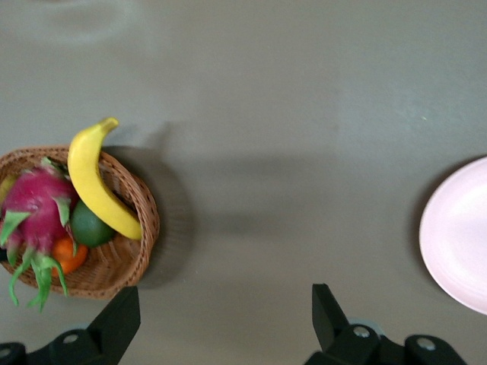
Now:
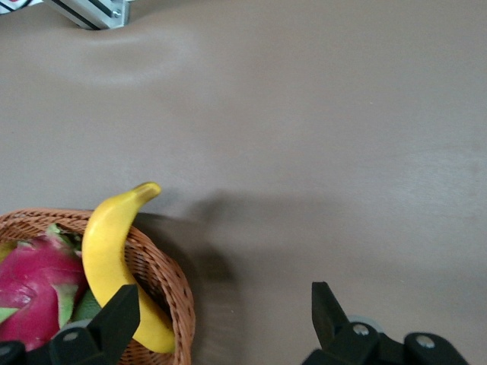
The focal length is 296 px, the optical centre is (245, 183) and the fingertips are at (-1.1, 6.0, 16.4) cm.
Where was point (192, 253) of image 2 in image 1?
[152, 172]
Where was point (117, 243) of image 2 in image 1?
[92, 162]
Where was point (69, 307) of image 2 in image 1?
[66, 212]
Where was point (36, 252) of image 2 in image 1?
[36, 177]
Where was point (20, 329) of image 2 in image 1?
[35, 227]
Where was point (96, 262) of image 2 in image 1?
[78, 176]
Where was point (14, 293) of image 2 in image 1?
[26, 203]
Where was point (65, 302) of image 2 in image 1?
[63, 208]
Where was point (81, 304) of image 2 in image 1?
[75, 210]
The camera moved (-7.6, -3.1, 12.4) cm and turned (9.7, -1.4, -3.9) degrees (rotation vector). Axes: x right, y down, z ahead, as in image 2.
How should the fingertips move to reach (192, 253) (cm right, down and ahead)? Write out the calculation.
In image 1: (152, 172)
Lens distortion: small
Without the rotation = (152, 172) rotated by (-9.7, 1.4, 3.9) degrees = (159, 216)
Shift in y = 216 - 253 = -37 px
Pixels from centre = 216 - 183 = 33 px
Depth = (focal length · move down - pixels from centre · move ahead) / shift = (296 · (-3.1) - 33 · 12.4) / (-37) = (-917.6 - 409.2) / (-37) = -1326.8 / (-37) = 35.9 cm
Right of the camera = (x - centre x) · depth / focal length = (192 - 245) · 35.9 / 296 = -6.4 cm
Down from the camera = (y - centre y) · depth / focal length = (253 - 183) · 35.9 / 296 = 8.5 cm
Offset = (right, down, depth) - fingertips = (-6.4, 8.5, 35.9) - (-1.1, 6.0, 16.4) = (-5.3, 2.5, 19.5) cm
Is that point where the fingertips would close? no
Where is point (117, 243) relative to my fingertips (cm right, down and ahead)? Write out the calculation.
In image 1: (92, 162)
Lens distortion: small
Without the rotation = (92, 162) rotated by (-9.7, 1.4, 3.9) degrees = (101, 202)
Shift in y = 202 - 243 = -41 px
Pixels from centre = 202 - 183 = 19 px
Depth = (focal length · move down - pixels from centre · move ahead) / shift = (296 · (-3.1) - 19 · 12.4) / (-41) = (-917.6 - 235.6) / (-41) = -1153.2 / (-41) = 28.1 cm
Right of the camera ≈ -12.2 cm
Down from the camera ≈ 5.8 cm
Offset = (right, down, depth) - fingertips = (-12.2, 5.8, 28.1) - (-1.1, 6.0, 16.4) = (-11.1, -0.2, 11.7) cm
Is that point where the fingertips would close? no
